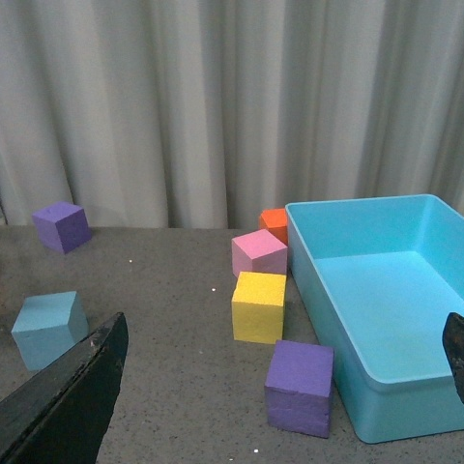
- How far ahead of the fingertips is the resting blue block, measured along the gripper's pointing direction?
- 22.5 centimetres.
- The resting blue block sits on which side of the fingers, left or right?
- Left.
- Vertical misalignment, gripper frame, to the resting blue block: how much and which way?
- Down: 21.9 centimetres.
